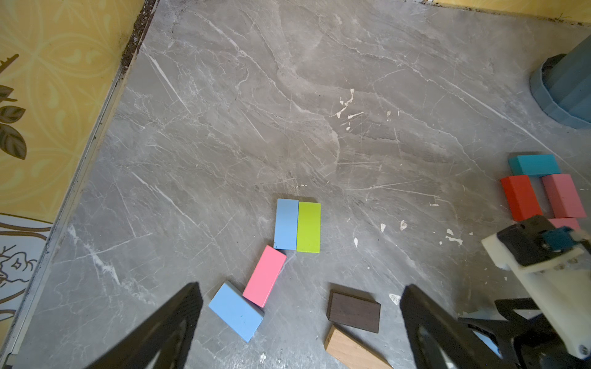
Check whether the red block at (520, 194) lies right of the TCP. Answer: yes
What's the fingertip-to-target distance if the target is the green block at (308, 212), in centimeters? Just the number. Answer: 18
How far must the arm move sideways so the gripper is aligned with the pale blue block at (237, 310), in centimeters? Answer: left: 7
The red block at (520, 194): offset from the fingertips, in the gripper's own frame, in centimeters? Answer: right: 32 / down: 7 / forward: 19
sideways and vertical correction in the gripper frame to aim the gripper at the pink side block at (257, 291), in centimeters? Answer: left: 5 / down: 13
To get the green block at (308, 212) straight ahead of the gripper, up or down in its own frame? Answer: down
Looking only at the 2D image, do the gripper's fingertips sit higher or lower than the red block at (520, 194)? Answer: lower
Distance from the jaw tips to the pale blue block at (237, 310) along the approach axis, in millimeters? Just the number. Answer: 86
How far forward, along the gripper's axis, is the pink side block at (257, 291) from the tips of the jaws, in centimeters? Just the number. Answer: 10
